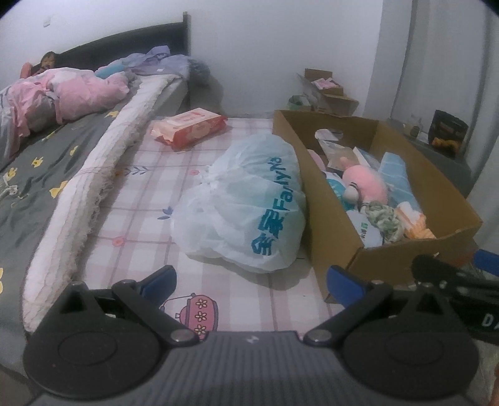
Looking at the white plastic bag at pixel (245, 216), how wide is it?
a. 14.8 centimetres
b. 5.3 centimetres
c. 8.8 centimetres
a.

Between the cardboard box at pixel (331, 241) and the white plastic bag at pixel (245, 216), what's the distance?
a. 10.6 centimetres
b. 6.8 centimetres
a.

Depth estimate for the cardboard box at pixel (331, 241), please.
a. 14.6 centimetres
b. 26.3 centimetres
b.

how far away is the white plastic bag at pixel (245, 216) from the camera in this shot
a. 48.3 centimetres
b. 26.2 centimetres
b.

